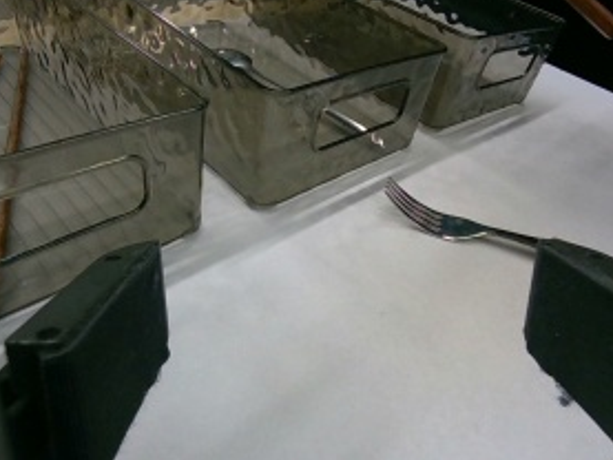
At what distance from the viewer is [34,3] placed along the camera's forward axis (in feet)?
1.06

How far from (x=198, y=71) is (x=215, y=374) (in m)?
0.16

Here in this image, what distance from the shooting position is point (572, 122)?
1.475ft

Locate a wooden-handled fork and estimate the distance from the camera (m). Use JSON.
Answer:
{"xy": [459, 228], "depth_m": 0.293}

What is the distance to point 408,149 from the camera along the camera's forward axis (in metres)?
0.36

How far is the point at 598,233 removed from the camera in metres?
0.32

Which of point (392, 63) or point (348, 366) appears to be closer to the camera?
point (348, 366)

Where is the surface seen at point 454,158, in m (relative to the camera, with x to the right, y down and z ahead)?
(0.112, -0.055, 0.364)

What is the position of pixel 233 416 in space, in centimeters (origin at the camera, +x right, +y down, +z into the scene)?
(-2.9, 7.3, 18.7)

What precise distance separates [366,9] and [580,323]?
325mm

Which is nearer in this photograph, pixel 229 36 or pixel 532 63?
pixel 532 63

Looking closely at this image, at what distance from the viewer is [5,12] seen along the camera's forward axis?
360mm

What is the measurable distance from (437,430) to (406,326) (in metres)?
0.05

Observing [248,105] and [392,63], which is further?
[392,63]

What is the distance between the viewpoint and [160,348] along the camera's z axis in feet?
0.31

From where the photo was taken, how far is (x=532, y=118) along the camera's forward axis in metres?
0.44

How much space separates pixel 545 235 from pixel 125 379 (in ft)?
0.97

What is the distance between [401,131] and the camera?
336 mm
